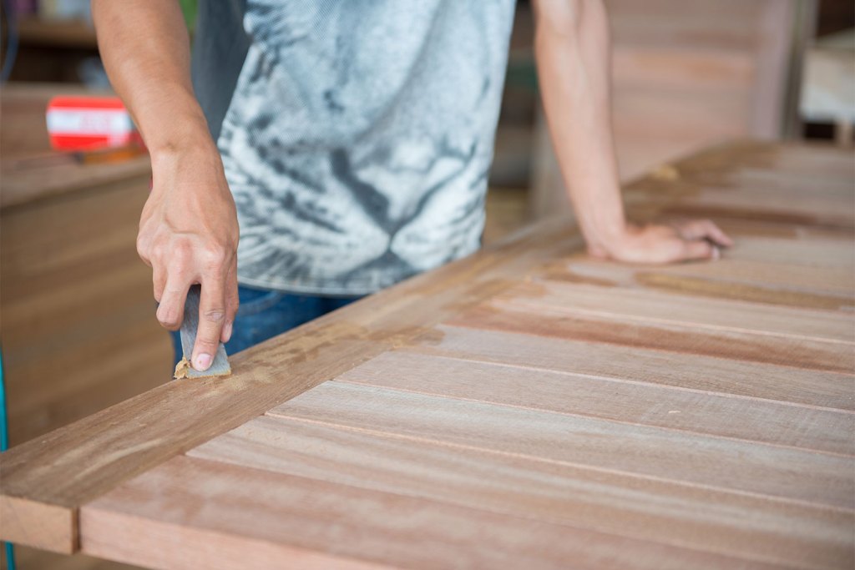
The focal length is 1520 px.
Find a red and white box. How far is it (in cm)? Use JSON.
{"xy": [90, 123], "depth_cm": 206.7}
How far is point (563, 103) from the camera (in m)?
1.381
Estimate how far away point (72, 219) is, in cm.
184.9
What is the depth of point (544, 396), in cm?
95.7
